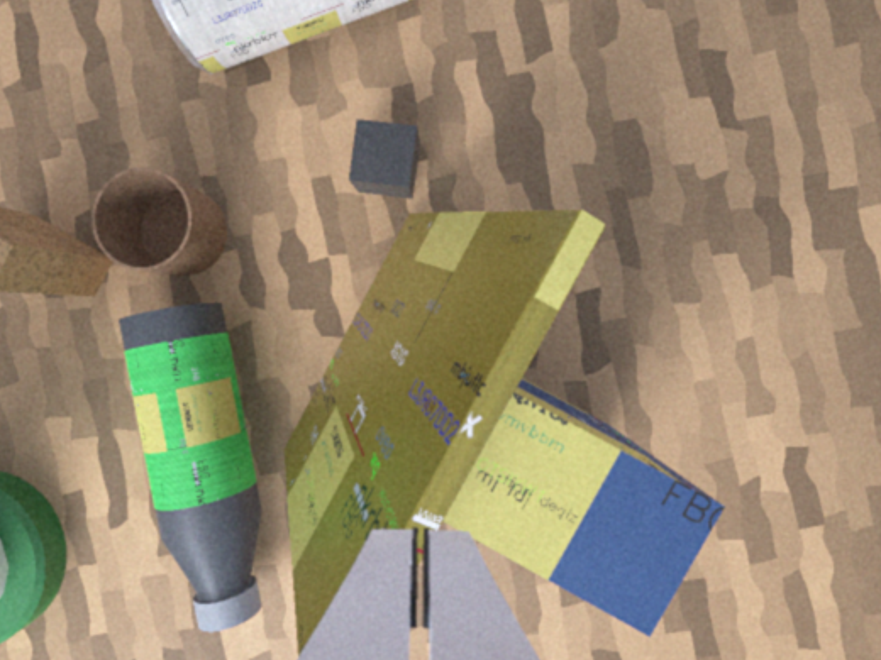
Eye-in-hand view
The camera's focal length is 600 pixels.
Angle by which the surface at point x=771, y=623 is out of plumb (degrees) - 90°
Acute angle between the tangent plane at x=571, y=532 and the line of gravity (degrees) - 90°
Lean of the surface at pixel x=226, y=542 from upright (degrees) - 49°
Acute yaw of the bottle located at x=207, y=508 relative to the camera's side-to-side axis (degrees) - 79°
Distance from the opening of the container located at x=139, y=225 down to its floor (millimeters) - 39 millimeters
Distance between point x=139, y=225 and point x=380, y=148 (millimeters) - 133 millimeters
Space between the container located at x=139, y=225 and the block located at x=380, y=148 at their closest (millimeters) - 70 millimeters
